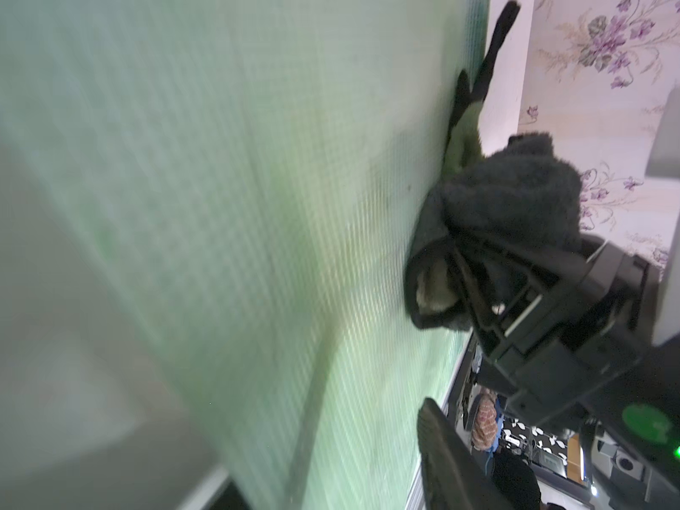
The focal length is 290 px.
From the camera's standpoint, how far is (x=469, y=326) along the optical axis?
0.165 meters

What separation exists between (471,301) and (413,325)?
0.040 metres

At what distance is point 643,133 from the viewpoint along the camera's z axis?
1.412ft

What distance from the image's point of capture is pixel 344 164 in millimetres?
85

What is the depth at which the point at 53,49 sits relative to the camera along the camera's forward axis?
0.125 feet

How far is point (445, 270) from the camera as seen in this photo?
15.8 cm

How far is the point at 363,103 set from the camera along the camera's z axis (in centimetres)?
8.5

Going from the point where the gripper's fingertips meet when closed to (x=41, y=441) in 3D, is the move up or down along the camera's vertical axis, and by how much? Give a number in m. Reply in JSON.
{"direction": "up", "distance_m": 0.024}

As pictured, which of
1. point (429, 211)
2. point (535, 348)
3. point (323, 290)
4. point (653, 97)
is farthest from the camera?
point (653, 97)

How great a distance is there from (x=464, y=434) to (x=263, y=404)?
47.6cm

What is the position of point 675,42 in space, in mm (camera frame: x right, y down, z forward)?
(489, -289, 372)

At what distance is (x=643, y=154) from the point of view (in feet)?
1.450

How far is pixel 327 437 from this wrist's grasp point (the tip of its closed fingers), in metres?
0.029

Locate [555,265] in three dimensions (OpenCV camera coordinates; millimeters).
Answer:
(94, 4, 117)

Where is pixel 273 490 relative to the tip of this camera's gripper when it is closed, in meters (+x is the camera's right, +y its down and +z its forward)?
(-0.024, 0.004, -0.025)

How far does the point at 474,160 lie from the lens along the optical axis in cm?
16.9

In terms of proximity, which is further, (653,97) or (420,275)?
(653,97)

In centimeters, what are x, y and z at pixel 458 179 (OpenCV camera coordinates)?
(6.7, -4.0, 15.5)

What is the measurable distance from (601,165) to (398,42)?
0.605 m

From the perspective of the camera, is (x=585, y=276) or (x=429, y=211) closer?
(x=585, y=276)

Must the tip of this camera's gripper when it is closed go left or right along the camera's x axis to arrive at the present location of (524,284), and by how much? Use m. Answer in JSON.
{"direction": "right", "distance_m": 0.084}

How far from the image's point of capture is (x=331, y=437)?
0.381 ft

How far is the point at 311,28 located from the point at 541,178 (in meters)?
0.124

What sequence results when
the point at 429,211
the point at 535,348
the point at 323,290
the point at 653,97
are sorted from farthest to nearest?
the point at 653,97, the point at 429,211, the point at 535,348, the point at 323,290

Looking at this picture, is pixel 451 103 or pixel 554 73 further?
pixel 554 73

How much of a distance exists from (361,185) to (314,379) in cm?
6.4

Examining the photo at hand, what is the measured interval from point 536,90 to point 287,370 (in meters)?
0.628
